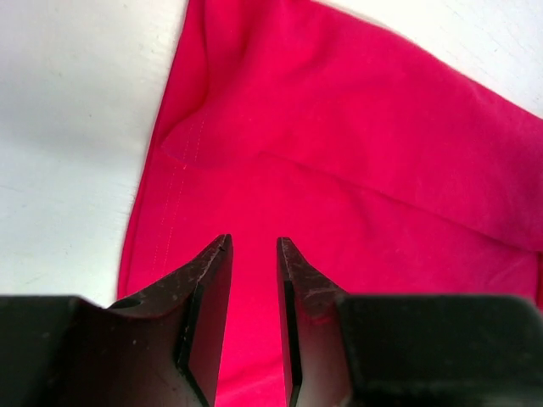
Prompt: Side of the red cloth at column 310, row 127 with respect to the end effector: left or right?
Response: Relative to the gripper, the red cloth at column 310, row 127 is on the right.

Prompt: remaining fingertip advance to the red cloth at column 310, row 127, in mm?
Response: The fingertips would draw even with the red cloth at column 310, row 127 after a forward move of 97 mm.

